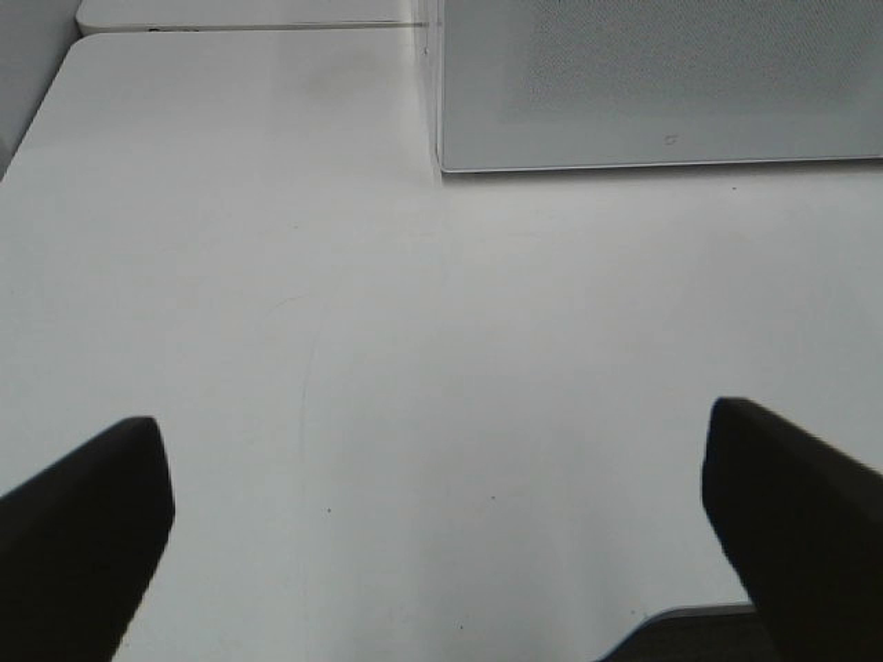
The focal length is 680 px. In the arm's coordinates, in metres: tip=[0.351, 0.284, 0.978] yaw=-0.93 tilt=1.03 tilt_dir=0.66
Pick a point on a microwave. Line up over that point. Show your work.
Microwave: at (661, 83)
Where the gripper would land: below the picture
Gap right in the picture ~ 0.159 m
Gap up in the picture ~ 0.379 m
Picture right, in the arm's axes = (cos(yaw), sin(yaw)) = (cos(-0.93), sin(-0.93)) = (0.598, -0.802)
Picture up, in the arm's axes = (-sin(yaw), cos(yaw)) = (0.802, 0.598)
Move = gap right * picture right + gap up * picture up = 0.159 * (0.598, -0.802) + 0.379 * (0.802, 0.598) = (0.399, 0.099) m
New position = tip + move = (0.351, 0.284) + (0.399, 0.099) = (0.750, 0.383) m
Length of the move = sqrt(0.399**2 + 0.099**2) = 0.411 m
Lined up before moving (within 0.02 m)? 0.411 >= 0.02, so no
